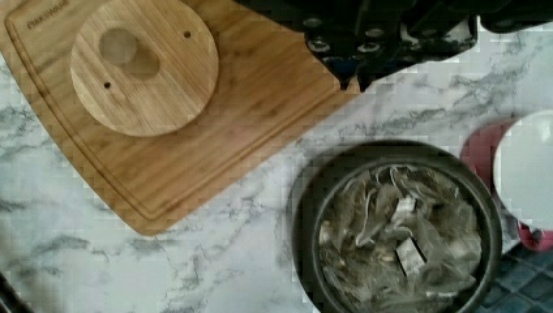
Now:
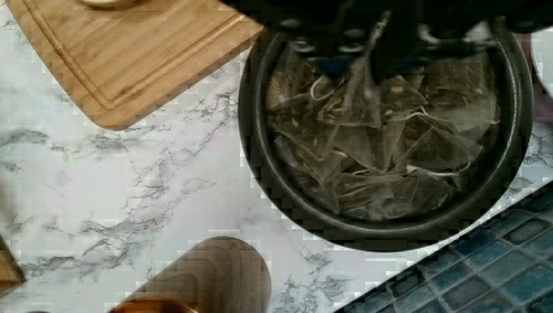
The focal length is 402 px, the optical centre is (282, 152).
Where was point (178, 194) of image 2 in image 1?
[211, 284]
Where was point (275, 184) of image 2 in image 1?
[329, 305]
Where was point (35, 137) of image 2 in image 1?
[76, 243]
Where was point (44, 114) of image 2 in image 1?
[84, 222]
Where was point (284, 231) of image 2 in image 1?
[304, 308]
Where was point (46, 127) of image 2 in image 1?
[85, 233]
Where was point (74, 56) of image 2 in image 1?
[116, 176]
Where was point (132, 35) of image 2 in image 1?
[169, 156]
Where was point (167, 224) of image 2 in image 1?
[203, 310]
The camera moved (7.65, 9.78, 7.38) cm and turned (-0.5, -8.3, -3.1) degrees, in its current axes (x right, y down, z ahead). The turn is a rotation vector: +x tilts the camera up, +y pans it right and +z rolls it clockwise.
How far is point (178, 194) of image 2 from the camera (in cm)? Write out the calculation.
Match in image 1: (211, 284)
Lens distortion: small
Without the rotation = (211, 284) rotated by (0.5, 8.3, 3.1) degrees = (263, 276)
Parallax in x = 263 - 178 = 85 px
Pixels from centre = 263 - 282 = -19 px
Depth = (focal length * move right - pixels from centre * move ahead) / parallax = (402 * 7.65 - (-19) * 7.38) / 85 = (3075.3 - (-140.22)) / 85 = 3215.52 / 85 = 37.8 cm
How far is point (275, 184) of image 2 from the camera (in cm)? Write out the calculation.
Match in image 1: (329, 305)
Lens distortion: small
Without the rotation = (329, 305) rotated by (0.5, 8.3, 3.1) degrees = (381, 309)
Parallax in y = 309 - 184 = 125 px
Pixels from centre = 309 - 152 = 157 px
Depth = (focal length * move down - pixels from centre * move ahead) / parallax = (402 * 9.78 - 157 * 7.38) / 125 = (3931.56 - 1158.66) / 125 = 2772.9 / 125 = 22.2 cm
